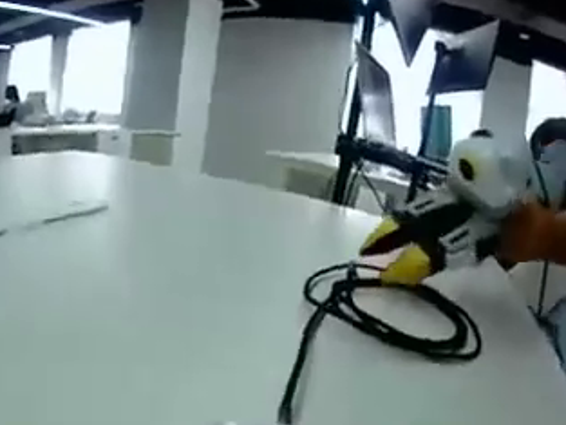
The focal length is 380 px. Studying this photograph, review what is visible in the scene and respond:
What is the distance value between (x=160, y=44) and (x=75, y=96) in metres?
1.956

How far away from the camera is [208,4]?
4393 mm

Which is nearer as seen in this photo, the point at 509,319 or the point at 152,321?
the point at 152,321

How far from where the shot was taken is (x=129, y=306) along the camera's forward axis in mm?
249

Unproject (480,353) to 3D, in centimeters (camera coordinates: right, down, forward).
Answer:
(17.8, 11.2, 28.5)

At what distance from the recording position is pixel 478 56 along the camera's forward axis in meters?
1.382

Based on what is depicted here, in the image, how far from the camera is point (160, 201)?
0.566 meters

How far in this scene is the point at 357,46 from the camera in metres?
0.839

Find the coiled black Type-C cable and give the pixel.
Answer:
(396, 310)

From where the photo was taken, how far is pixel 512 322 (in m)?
0.370

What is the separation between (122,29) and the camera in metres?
4.870

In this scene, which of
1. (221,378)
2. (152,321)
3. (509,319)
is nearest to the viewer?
(221,378)

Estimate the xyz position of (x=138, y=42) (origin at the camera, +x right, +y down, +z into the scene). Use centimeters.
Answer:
(-175.2, -228.8, 437.5)

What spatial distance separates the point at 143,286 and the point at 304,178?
2.093 meters

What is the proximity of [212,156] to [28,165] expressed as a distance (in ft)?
15.167

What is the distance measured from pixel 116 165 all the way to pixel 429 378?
2.760 feet

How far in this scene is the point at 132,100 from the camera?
4.482 meters

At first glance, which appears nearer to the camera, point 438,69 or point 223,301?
point 223,301
